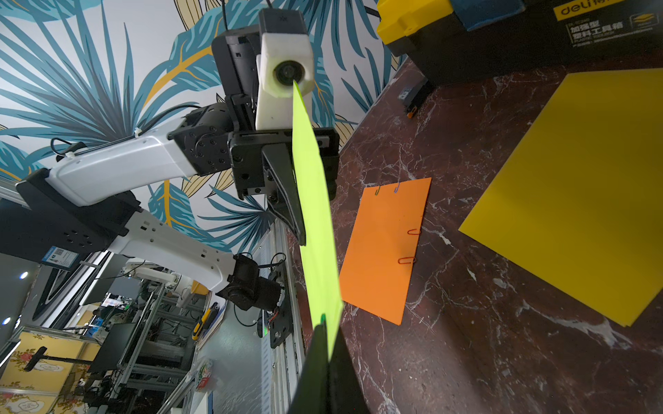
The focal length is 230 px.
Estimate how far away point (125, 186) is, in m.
0.305
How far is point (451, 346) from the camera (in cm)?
25.2
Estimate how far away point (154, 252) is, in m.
0.392
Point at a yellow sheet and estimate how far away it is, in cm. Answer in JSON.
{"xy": [567, 212], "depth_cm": 22.4}
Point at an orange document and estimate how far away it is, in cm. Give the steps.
Location: (376, 272)
Edges: (367, 311), (396, 183)
Size in the image = √((396 - 367)² + (311 - 183)²) = 131 px
Actual size ≈ 20.9 cm
Depth = focal length · actual size / size in the image = 230 · 20.9 / 131 = 36.7 cm
